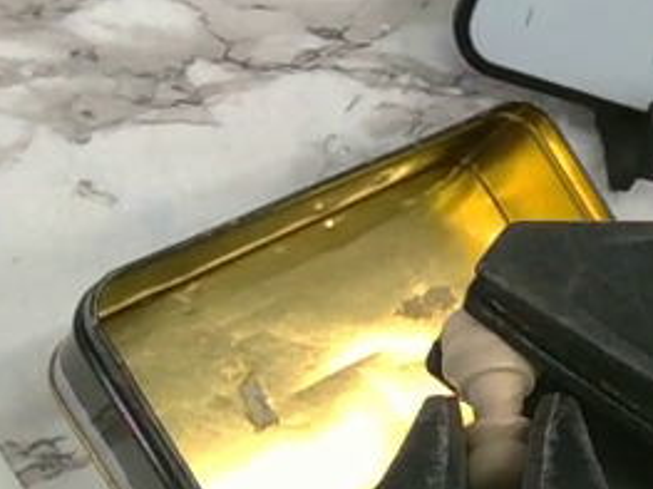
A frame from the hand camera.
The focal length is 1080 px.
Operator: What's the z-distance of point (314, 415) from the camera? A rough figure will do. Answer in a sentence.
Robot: It's 34 cm away.
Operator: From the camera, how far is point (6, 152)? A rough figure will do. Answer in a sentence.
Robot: The depth is 35 cm.
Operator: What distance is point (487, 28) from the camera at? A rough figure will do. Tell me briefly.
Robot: Depth: 40 cm.
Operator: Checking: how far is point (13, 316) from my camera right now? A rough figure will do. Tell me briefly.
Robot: Depth: 33 cm.
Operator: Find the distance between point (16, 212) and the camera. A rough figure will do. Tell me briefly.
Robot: Estimated at 34 cm.
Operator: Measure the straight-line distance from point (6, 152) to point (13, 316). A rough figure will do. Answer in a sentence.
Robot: It's about 5 cm.
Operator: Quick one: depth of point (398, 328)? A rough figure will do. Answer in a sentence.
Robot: I'd estimate 37 cm.
